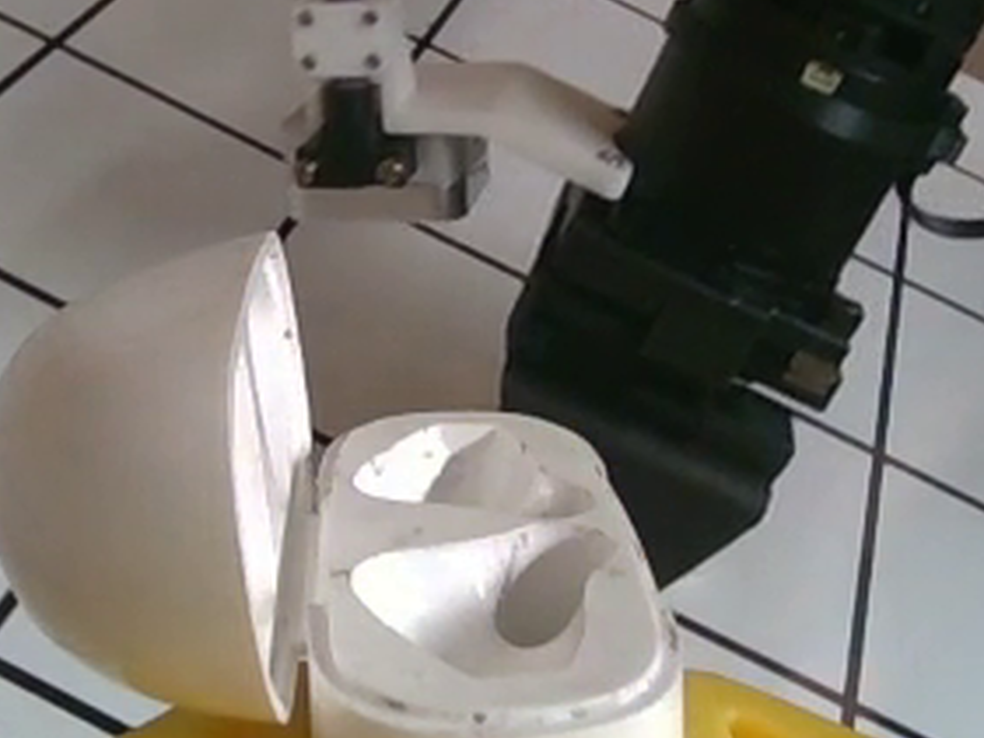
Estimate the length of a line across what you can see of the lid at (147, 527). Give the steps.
Physical span ≈ 2.3 cm
Edges: (147, 271), (147, 694)
Span in the image = 694 − 271 = 423 px
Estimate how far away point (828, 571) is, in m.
0.401
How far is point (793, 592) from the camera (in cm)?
39.1
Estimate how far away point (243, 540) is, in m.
0.067
